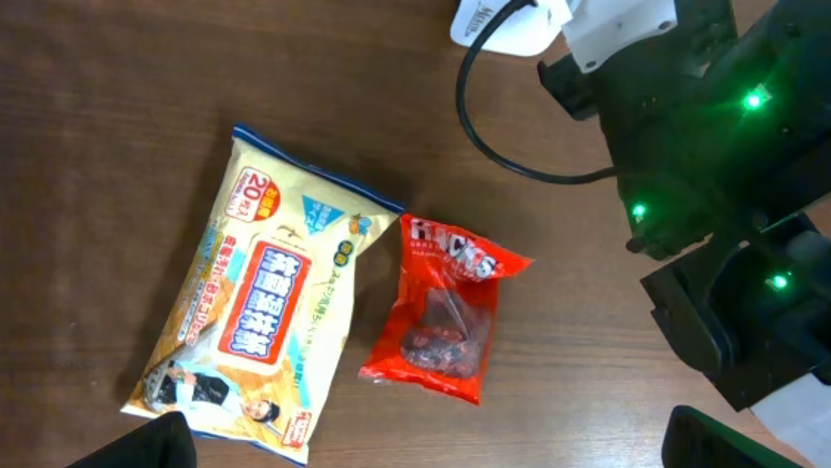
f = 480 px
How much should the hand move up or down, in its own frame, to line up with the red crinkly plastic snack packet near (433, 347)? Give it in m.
down 0.141
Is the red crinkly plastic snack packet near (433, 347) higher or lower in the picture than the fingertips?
higher
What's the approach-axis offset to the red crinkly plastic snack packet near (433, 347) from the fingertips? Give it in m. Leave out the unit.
0.227
